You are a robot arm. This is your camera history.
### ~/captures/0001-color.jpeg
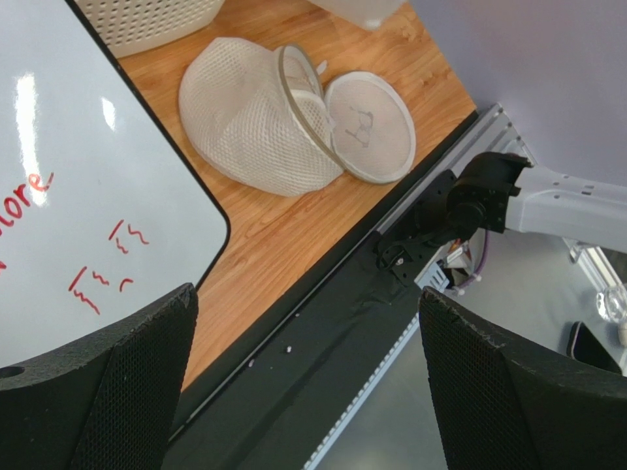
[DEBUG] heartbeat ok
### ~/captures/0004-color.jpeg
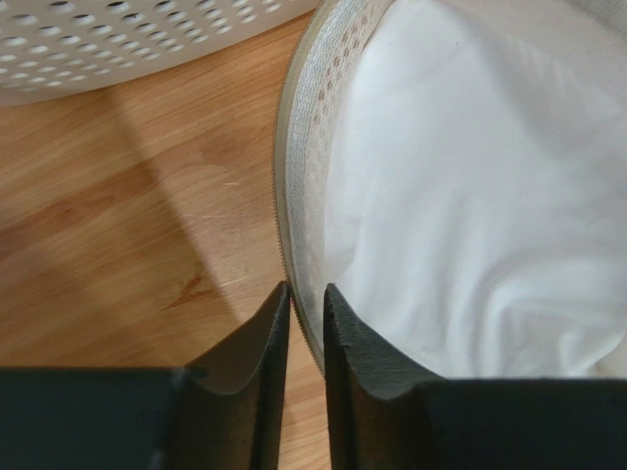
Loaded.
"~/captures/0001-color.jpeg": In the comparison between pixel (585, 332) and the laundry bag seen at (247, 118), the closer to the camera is the laundry bag seen at (247, 118).
